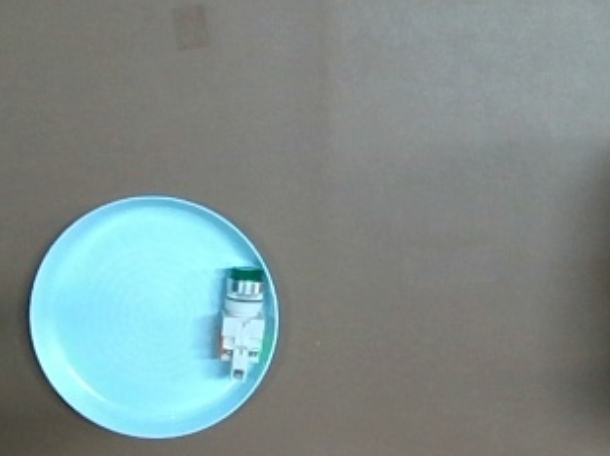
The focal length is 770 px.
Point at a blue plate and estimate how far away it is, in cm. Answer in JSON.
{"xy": [127, 297], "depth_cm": 58.0}
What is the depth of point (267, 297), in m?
0.571
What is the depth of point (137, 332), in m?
0.585
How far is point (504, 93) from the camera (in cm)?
56.2
